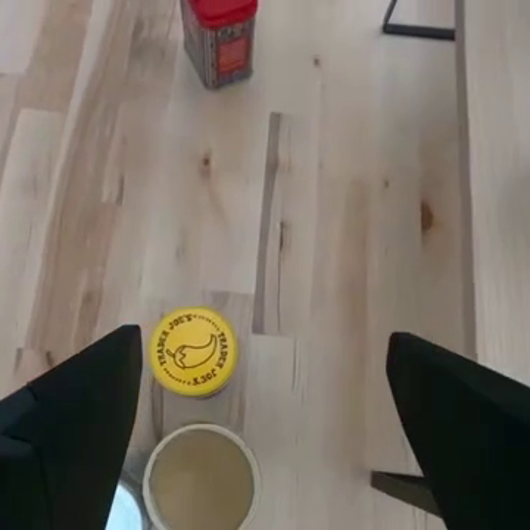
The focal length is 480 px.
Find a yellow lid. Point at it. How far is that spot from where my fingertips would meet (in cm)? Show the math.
Where the fingertips would meet: pixel (270, 350), depth ≈ 10.9 cm
Yellow lid: pixel (193, 345), depth ≈ 25.7 cm
Ahead = object depth - fingertip depth = 25.7 - 10.9 = 14.8 cm
Right of the fingertips ≈ -2.7 cm
Down from the fingertips ≈ 2.2 cm
Distance = √(ahead² + right² + down²) = √(14.8² + (-2.7)² + 2.2²) = 15.2 cm
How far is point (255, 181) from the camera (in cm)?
40.4
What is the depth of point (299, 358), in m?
0.363
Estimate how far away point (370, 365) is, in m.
0.361
